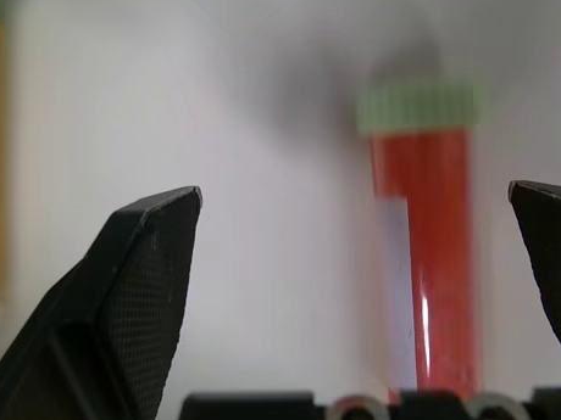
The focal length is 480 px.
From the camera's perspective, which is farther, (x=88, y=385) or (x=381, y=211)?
(x=381, y=211)

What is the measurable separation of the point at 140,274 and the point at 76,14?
109mm

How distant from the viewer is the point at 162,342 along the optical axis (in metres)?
0.08

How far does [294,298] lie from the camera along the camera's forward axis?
0.15m

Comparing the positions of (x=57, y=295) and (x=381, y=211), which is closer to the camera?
(x=57, y=295)

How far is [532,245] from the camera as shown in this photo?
94mm

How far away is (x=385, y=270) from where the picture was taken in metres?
0.14

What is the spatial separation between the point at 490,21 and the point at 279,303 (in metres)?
0.10

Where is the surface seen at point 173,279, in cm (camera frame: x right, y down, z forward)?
(-1.9, 1.2, 8.7)

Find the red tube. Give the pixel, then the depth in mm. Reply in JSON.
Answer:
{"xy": [427, 244], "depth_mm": 139}

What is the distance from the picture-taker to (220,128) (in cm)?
14.8

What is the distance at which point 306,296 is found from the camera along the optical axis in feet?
0.49

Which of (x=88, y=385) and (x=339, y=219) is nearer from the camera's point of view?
(x=88, y=385)

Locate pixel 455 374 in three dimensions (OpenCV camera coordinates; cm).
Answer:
(5.2, 4.9, 14.2)

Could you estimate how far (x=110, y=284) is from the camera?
6.7 centimetres

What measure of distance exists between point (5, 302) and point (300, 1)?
0.13m

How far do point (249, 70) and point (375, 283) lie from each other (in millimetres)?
75

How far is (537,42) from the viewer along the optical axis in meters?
0.13
